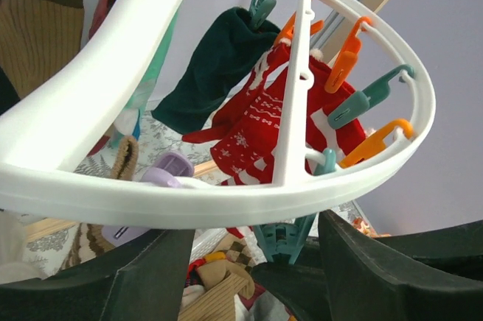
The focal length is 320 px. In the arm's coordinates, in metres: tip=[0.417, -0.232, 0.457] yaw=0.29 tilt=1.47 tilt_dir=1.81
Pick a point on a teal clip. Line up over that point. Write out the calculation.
Teal clip: at (282, 236)
Where the gripper would land: (256, 213)
Error right in the image ≈ 0.015 m
Error up in the image ≈ -0.008 m
Image right, in the arm's axes = (cos(yaw), sin(yaw)) = (cos(0.29), sin(0.29)) = (0.958, 0.286)
Image up, in the arm's axes = (-sin(yaw), cos(yaw)) = (-0.286, 0.958)
Move = error right × image right + error up × image up = 0.015 × (0.958, 0.286) + (-0.008) × (-0.286, 0.958) = (0.017, -0.003) m
Goal = tip + move = (0.417, -0.232) + (0.017, -0.003) = (0.434, -0.235) m
Distance to move = √(0.017² + (-0.003)²) = 0.017 m
Already lined up (within 0.02 m)? 0.017 < 0.02, so yes
